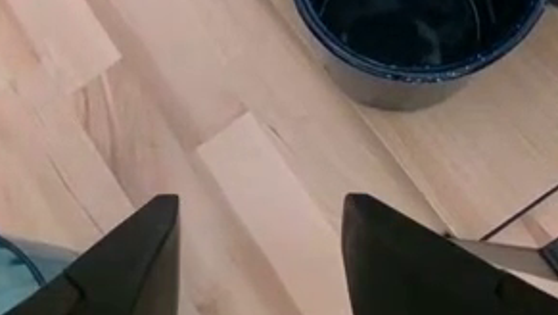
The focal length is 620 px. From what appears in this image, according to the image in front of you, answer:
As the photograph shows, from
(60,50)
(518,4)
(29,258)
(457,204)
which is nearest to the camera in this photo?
(29,258)

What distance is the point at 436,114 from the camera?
0.328 metres

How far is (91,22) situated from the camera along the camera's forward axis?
1.310 ft

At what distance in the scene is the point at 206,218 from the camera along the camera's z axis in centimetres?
37.5

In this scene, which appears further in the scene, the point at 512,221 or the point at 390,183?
the point at 390,183

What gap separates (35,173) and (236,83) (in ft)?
0.469

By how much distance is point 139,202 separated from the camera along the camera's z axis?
381 millimetres

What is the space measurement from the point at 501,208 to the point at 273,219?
0.125 m

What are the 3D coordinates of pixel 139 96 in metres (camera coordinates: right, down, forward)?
(-0.090, -0.039, 0.389)

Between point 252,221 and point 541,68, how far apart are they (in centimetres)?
17.7

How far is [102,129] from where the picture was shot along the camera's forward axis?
38.9 cm

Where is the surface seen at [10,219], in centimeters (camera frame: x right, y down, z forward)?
(-17.3, 4.0, 38.7)

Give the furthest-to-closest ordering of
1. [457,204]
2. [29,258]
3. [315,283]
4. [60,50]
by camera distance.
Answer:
[60,50], [315,283], [457,204], [29,258]

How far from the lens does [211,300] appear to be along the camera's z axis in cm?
36.9

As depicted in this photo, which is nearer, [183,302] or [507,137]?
[507,137]

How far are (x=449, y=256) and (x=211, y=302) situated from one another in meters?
0.300

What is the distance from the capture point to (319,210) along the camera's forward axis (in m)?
0.370

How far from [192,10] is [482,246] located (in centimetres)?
22.0

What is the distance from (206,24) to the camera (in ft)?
1.283

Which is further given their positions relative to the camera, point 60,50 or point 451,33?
point 60,50

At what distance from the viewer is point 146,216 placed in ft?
0.306

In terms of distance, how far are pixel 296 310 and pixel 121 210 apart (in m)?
0.121

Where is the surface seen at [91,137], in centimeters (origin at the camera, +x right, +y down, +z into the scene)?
(-12.1, -1.3, 38.9)
